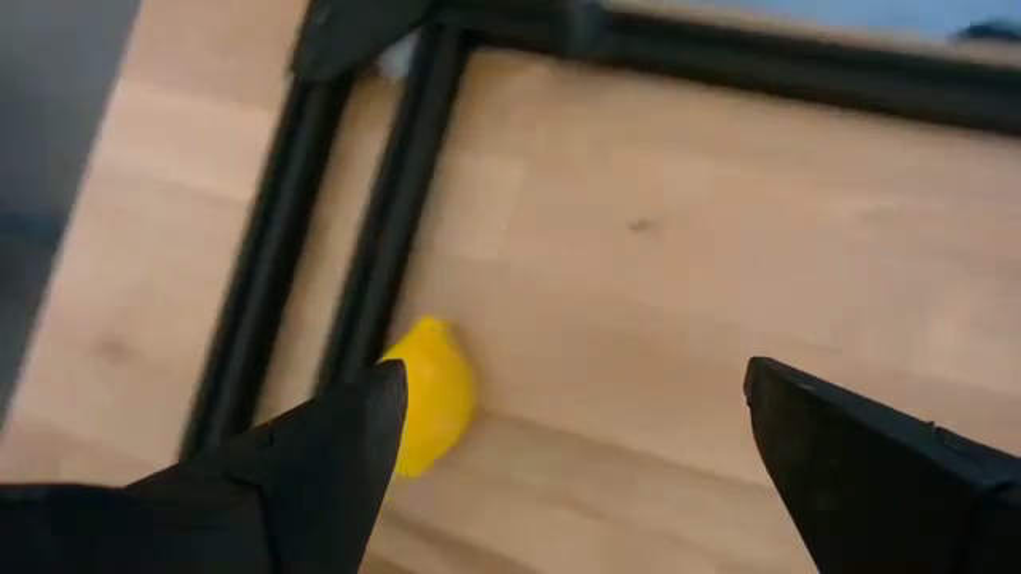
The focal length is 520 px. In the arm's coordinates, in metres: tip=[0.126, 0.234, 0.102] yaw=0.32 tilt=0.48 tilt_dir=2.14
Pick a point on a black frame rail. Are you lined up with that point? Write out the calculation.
Black frame rail: pixel (934, 88)
Spot straight below the gripper: (574, 368)
Offset right in the picture ≈ 0.138 m
Offset up in the picture ≈ 0.105 m
Picture right, in the arm's axes = (cos(yaw), sin(yaw)) = (cos(0.32), sin(0.32)) = (0.949, 0.315)
Picture up, in the arm's axes = (-sin(yaw), cos(yaw)) = (-0.315, 0.949)
Move = offset right × picture right + offset up × picture up = 0.138 × (0.949, 0.315) + 0.105 × (-0.315, 0.949) = (0.098, 0.143) m
New position = tip + move = (0.126, 0.234) + (0.098, 0.143) = (0.224, 0.377) m
Distance to move = √(0.098² + 0.143²) = 0.173 m
Lined up (within 0.02 m)? 0.173 ≥ 0.02, so no
